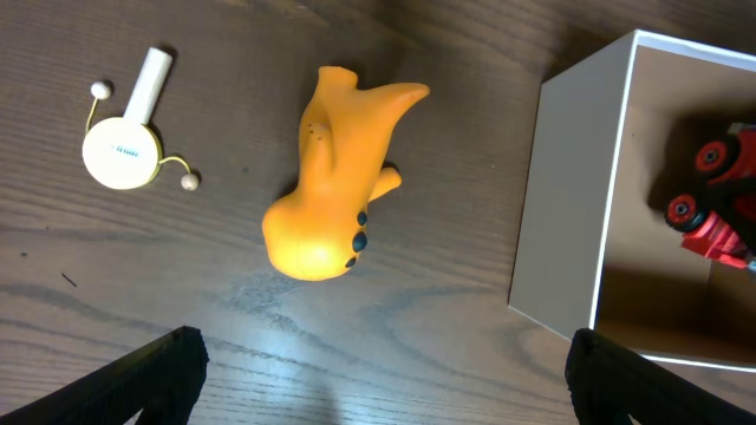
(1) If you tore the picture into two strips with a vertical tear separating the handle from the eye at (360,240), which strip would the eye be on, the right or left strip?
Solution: Right
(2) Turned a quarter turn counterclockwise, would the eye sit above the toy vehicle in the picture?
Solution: No
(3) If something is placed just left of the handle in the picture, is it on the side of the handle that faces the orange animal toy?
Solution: No
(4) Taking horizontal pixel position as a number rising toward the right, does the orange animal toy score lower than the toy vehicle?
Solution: Yes
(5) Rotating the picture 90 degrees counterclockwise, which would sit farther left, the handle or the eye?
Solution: The handle
